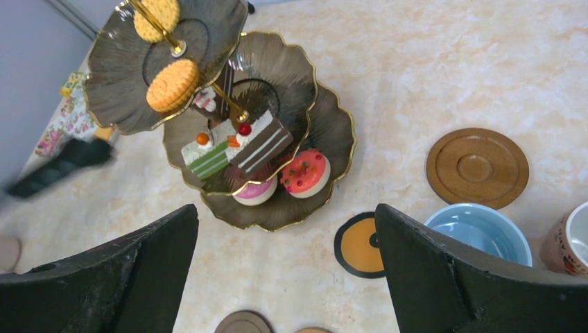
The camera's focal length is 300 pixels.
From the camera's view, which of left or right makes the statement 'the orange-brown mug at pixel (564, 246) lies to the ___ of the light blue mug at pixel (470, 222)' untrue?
Left.

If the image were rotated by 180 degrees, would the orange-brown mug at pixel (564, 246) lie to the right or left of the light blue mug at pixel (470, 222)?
Left.

